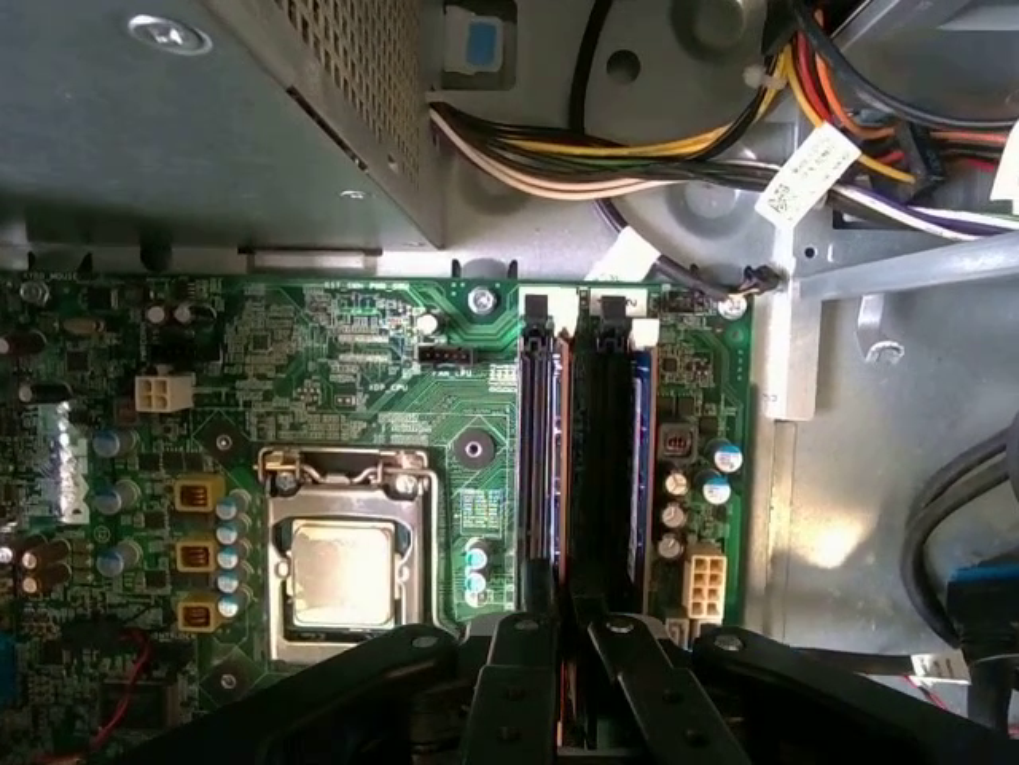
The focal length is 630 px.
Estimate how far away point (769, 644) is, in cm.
10.6
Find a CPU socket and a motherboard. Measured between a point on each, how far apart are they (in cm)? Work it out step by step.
CPU socket: at (347, 533), depth ≈ 18.4 cm
Motherboard: at (263, 470), depth ≈ 18.5 cm
Offset in the image plane ≈ 3.1 cm
Depth offset = 18.5 - 18.4 = 0.1 cm
Straight-line distance = √(offset in the image plane² + depth offset²) = √(3.1² + 0.1²) = 3.1 cm
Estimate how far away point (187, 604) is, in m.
0.183
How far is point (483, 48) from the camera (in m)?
0.185
